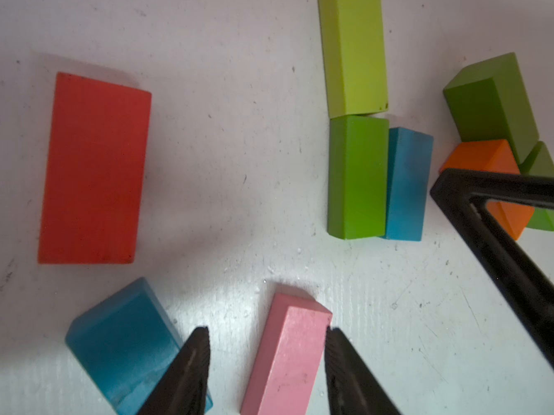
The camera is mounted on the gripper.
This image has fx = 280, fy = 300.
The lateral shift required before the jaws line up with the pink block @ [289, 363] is 1.2cm right.
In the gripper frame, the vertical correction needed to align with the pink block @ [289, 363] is 4.4cm down.
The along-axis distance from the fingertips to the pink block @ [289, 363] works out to 2.1cm.
